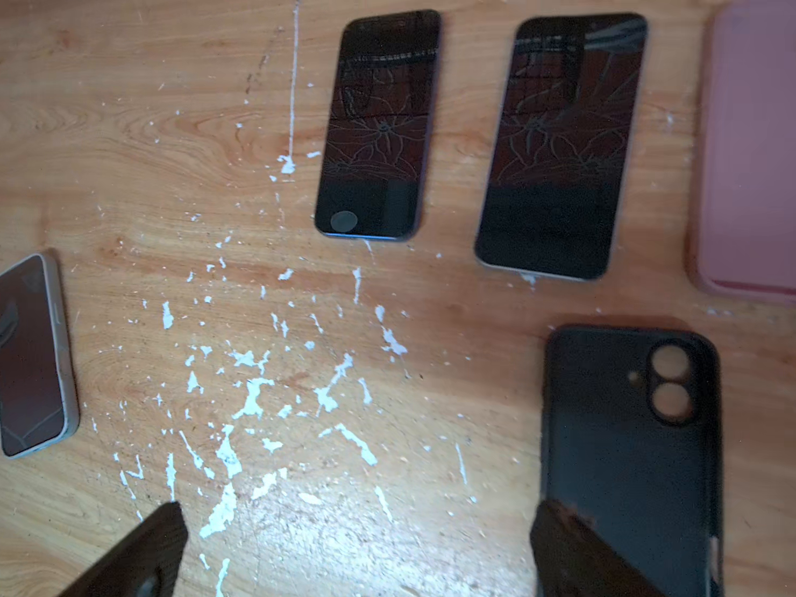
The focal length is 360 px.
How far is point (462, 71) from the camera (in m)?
0.24
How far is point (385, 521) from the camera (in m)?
0.21
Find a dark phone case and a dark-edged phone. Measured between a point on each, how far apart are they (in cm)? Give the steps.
Dark phone case: at (634, 469), depth ~ 18.0 cm
Dark-edged phone: at (35, 395), depth ~ 28.9 cm
Offset in the image plane ~ 39.6 cm
Depth offset = 28.9 - 18.0 = 10.9 cm
Distance = sqrt(offset in the image plane**2 + depth offset**2) = sqrt(39.6**2 + 10.9**2) = 41.1 cm
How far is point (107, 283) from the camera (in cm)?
29.9
